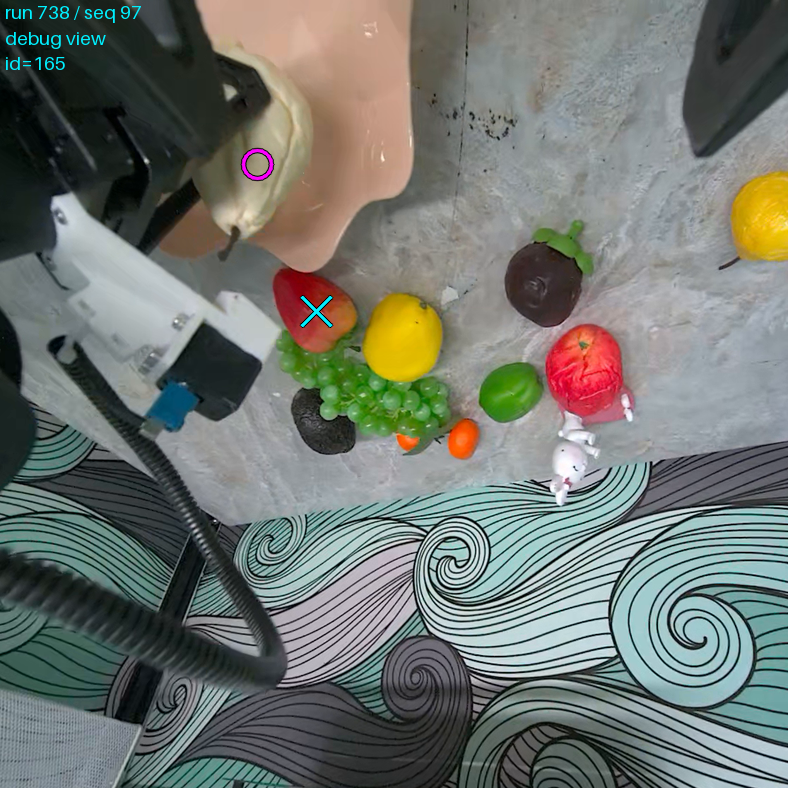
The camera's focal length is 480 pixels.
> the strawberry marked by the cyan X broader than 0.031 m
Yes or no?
yes
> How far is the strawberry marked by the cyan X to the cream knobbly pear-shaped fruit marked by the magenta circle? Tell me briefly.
Roughly 0.164 m in a straight line.
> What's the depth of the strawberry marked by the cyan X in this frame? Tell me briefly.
Maybe 0.395 m.
